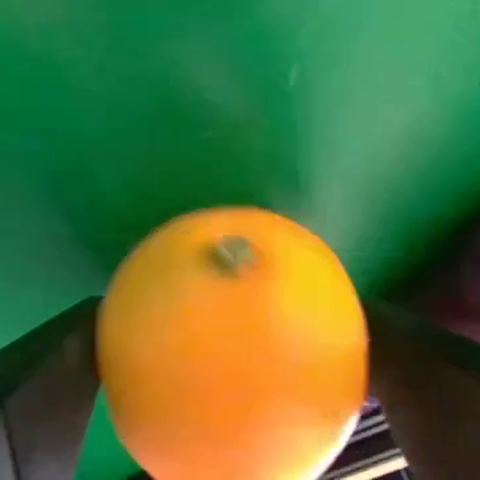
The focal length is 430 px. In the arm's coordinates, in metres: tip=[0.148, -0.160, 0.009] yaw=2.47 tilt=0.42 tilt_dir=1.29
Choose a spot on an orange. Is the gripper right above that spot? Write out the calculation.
Orange: pixel (231, 339)
Going straight down, the gripper lands at: (219, 262)
Offset right in the image ≈ -0.009 m (as if seen from straight overhead; perspective puts the point's pixel right of the landing spot)
Offset up in the image ≈ 0.024 m (as if seen from straight overhead; perspective puts the point's pixel below the landing spot)
Image right, in the arm's axes = (cos(yaw), sin(yaw)) = (cos(2.47), sin(2.47)) = (-0.783, 0.622)
Image up, in the arm's axes = (-sin(yaw), cos(yaw)) = (-0.622, -0.783)
Move = offset right × image right + offset up × image up = -0.009 × (-0.783, 0.622) + 0.024 × (-0.622, -0.783) = (-0.008, -0.024) m
Goal = tip + move = (0.148, -0.160) + (-0.008, -0.024) = (0.140, -0.184) m
Length of the move = √((-0.008)² + (-0.024)²) = 0.025 m
Lined up (within 0.02 m)? 0.025 ≥ 0.02, so no
